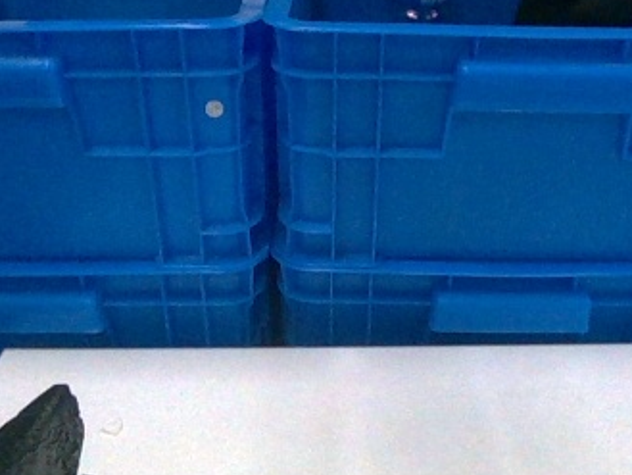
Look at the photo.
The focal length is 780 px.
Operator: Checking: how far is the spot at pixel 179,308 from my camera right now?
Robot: 51.0 cm
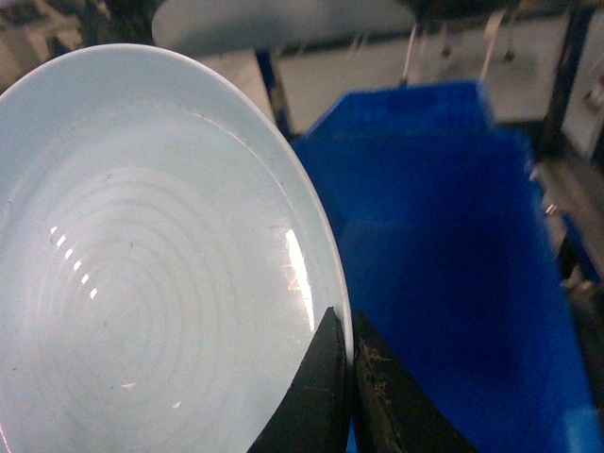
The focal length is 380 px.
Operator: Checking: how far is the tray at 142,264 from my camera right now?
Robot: 12.9 cm
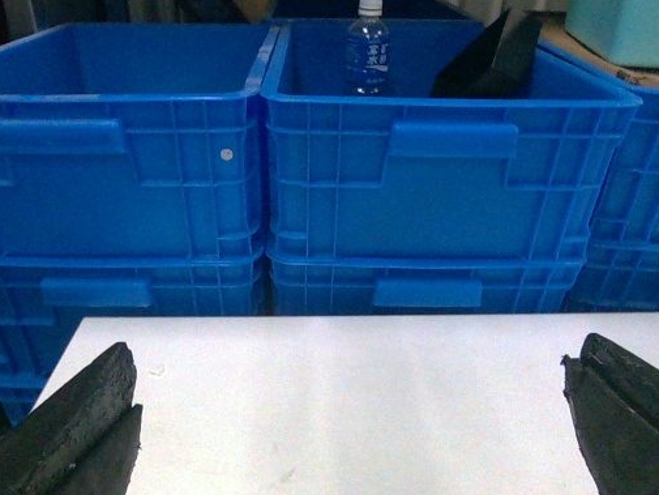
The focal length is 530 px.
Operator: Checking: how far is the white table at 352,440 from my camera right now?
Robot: 38.7 cm
